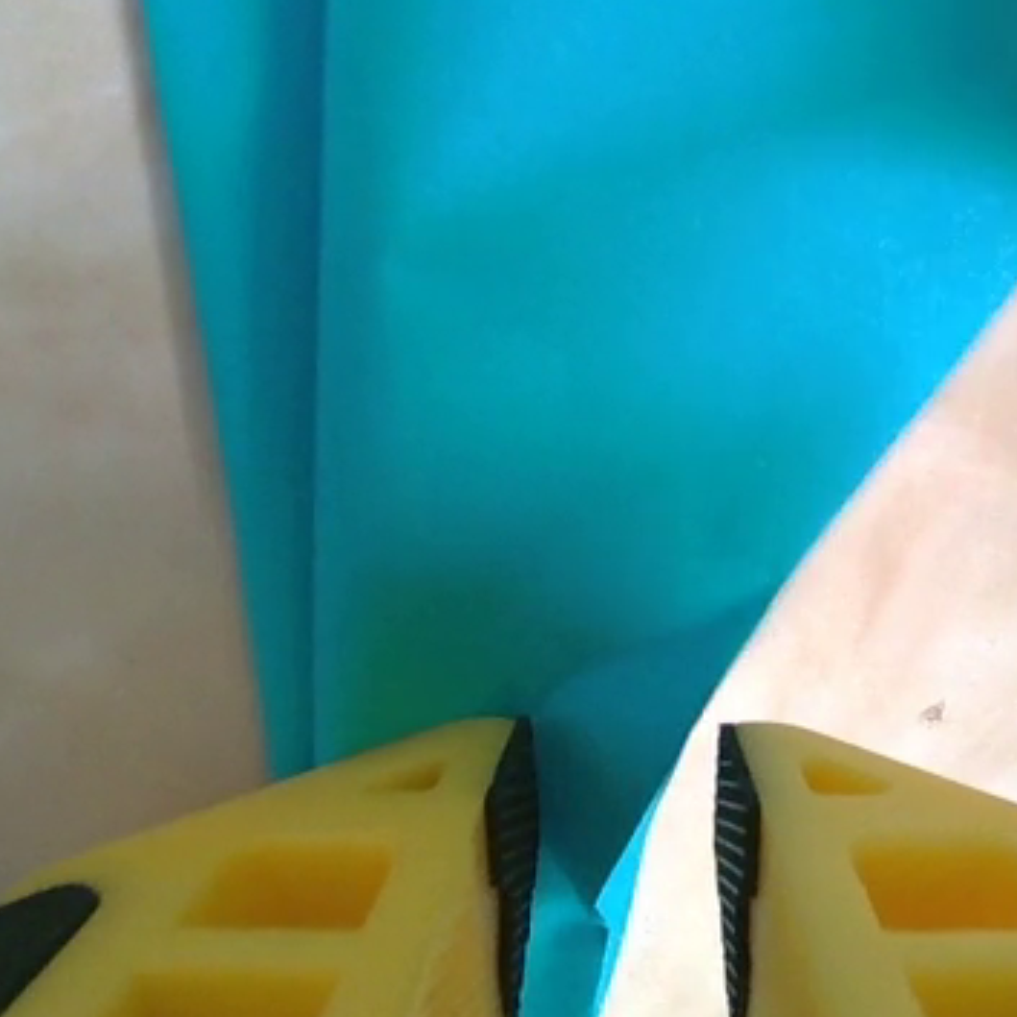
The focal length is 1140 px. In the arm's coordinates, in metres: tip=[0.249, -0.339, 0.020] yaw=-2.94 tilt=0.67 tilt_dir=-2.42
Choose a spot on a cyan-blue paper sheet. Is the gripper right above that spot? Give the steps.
Cyan-blue paper sheet: pixel (566, 416)
Spot straight below the gripper: (624, 774)
Offset right in the picture ≈ -0.009 m
Offset up in the picture ≈ 0.032 m
Picture right, in the arm's axes = (cos(yaw), sin(yaw)) = (cos(-2.94), sin(-2.94)) = (-0.980, -0.200)
Picture up, in the arm's axes = (-sin(yaw), cos(yaw)) = (0.200, -0.980)
Move = offset right · picture right + offset up · picture up = -0.009 · (-0.980, -0.200) + 0.032 · (0.200, -0.980) = (0.015, -0.030) m
Target = tip + move = (0.249, -0.339) + (0.015, -0.030) = (0.264, -0.369) m
Length of the move = √(0.015² + (-0.030)²) = 0.034 m
Lined up (within 0.02 m)? 0.034 ≥ 0.02, so no
